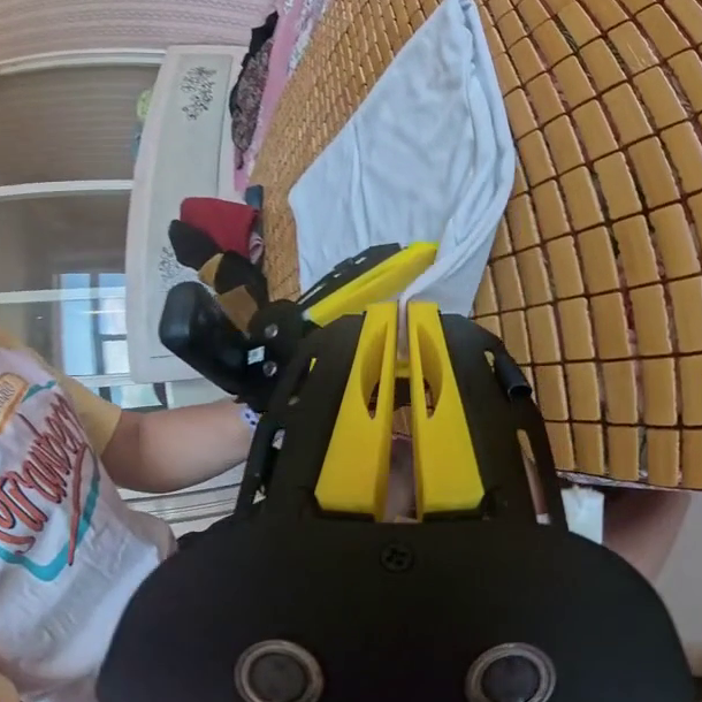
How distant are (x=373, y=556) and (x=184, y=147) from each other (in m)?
1.69

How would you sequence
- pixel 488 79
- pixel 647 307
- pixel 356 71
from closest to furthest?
pixel 647 307
pixel 488 79
pixel 356 71

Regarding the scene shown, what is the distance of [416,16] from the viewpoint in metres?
0.21

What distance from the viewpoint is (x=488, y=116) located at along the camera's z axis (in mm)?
170

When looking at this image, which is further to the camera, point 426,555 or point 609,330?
point 609,330

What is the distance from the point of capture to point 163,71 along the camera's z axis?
113.9 centimetres

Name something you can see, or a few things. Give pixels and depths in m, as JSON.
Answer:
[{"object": "white long sleeve", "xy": [418, 145], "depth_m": 0.246}]

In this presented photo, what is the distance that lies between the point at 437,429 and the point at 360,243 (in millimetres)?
317

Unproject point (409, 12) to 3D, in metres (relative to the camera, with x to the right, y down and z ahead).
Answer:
(0.048, -0.364, 0.221)

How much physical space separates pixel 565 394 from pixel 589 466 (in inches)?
1.91

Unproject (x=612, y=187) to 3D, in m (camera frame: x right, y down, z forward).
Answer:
(0.135, -0.082, 0.117)

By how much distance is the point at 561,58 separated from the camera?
11.5cm

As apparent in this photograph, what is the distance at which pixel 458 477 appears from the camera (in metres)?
0.06

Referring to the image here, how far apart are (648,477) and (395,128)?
0.35 metres

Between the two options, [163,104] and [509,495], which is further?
[163,104]

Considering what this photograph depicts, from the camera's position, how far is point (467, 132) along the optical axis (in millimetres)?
192

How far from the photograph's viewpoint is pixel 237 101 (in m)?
0.99

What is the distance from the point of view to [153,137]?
1.16m
